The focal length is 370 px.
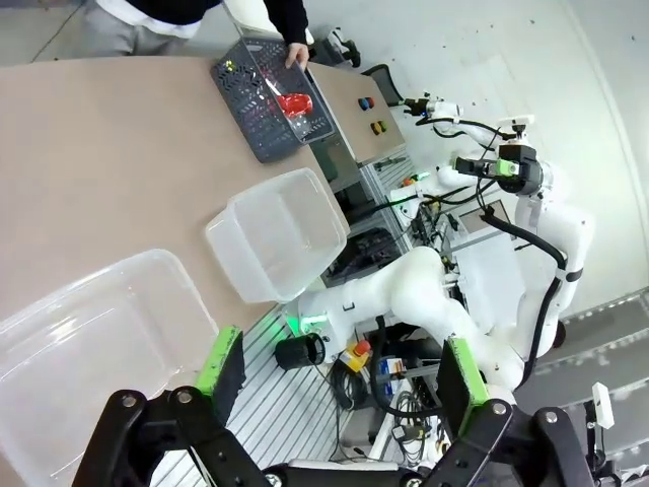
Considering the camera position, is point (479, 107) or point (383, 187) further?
point (479, 107)

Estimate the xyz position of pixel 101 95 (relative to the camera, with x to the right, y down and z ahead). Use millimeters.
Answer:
(-399, -274, 535)

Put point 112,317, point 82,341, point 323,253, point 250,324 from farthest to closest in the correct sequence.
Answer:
point 323,253
point 250,324
point 112,317
point 82,341

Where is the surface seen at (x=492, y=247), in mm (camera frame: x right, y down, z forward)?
(883, -9, 1802)

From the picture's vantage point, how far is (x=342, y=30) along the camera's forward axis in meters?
3.074

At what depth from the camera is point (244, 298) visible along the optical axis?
67.7 centimetres

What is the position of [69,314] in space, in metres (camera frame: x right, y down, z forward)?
(-0.341, 0.087, 0.404)

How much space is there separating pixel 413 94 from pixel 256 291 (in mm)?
2997

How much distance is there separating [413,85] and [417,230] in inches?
66.38

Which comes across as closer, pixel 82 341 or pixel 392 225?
pixel 82 341

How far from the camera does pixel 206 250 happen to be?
64.6 centimetres

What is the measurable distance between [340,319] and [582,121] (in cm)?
303.6

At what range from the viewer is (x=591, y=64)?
7.664ft

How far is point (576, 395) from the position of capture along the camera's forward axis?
91.30 inches

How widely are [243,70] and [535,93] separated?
2932 millimetres

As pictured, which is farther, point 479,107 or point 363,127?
point 479,107

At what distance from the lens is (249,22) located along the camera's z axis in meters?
1.201

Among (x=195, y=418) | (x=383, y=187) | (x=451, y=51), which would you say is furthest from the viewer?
(x=451, y=51)

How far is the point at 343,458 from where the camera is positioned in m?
0.939

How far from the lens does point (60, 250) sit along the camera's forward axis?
419mm

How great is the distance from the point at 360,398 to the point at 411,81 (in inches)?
113.03

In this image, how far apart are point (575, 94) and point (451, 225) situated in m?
1.717

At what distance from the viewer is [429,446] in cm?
114.6
